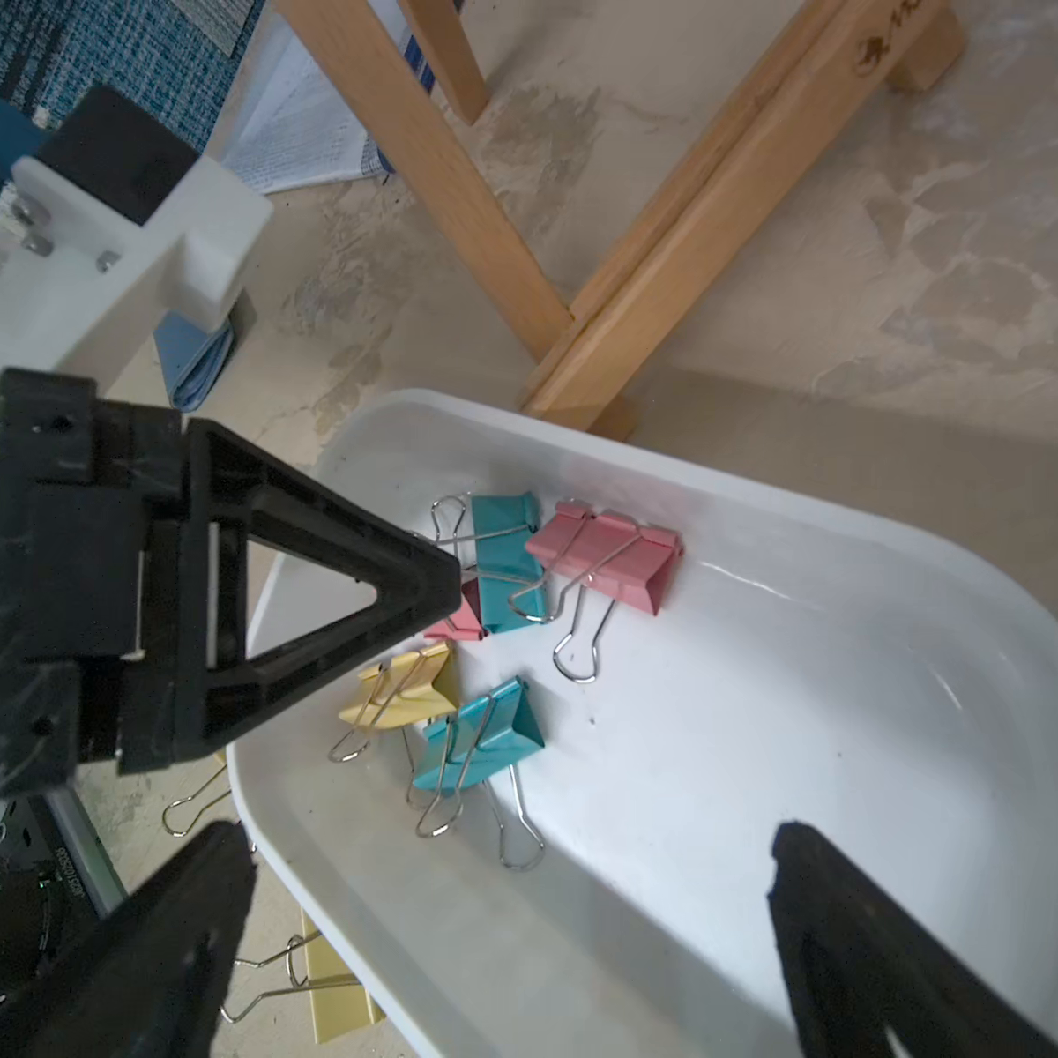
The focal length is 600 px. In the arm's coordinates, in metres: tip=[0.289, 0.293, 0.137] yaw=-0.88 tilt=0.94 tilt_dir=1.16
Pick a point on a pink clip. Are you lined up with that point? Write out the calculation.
Pink clip: at (584, 534)
Spot straight below the gripper: (711, 807)
Gap right in the picture ≈ -0.033 m
Gap up in the picture ≈ 0.087 m
Picture right, in the arm's axes = (cos(yaw), sin(yaw)) = (cos(-0.88), sin(-0.88)) = (0.637, -0.771)
Picture up, in the arm's axes = (-sin(yaw), cos(yaw)) = (0.771, 0.637)
Move = gap right × picture right + gap up × picture up = -0.033 × (0.637, -0.771) + 0.087 × (0.771, 0.637) = (0.046, 0.081) m
Target = tip + move = (0.289, 0.293) + (0.046, 0.081) = (0.335, 0.374) m
Distance to move = √(0.046² + 0.081²) = 0.093 m
Lined up (within 0.02 m)? 0.093 ≥ 0.02, so no
